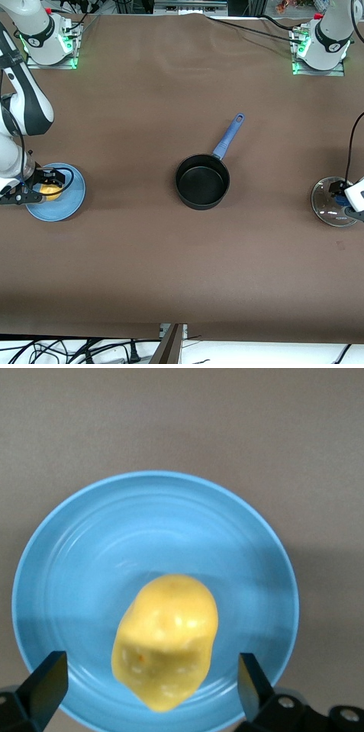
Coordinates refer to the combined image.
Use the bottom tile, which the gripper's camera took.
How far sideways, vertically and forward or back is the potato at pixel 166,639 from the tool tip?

right 0.2in / up 0.2in / forward 0.7in

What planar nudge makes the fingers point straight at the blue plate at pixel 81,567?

left 2.2in / up 1.7in

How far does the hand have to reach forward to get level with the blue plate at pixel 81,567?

2.3in

